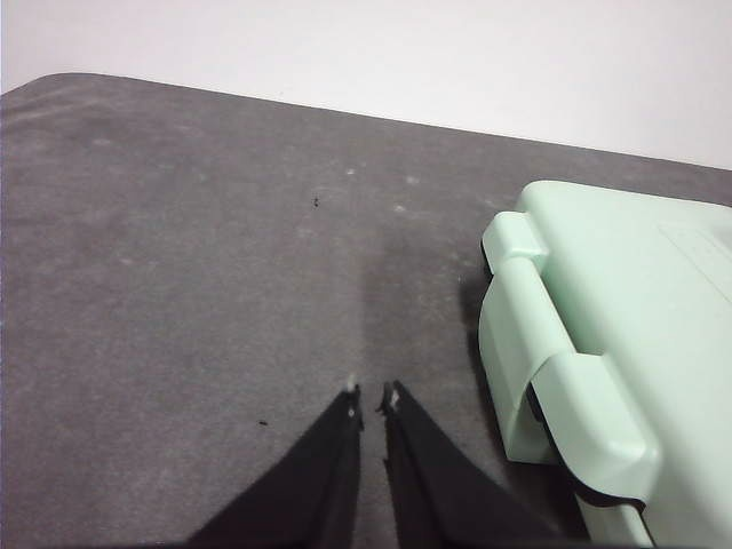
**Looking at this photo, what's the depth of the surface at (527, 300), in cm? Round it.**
25 cm

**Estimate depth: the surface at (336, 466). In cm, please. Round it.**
9 cm

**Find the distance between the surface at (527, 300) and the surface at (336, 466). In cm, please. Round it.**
18 cm

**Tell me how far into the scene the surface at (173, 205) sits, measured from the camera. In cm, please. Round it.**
41 cm

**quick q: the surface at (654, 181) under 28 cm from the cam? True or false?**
False

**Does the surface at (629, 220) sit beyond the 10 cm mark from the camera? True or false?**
True

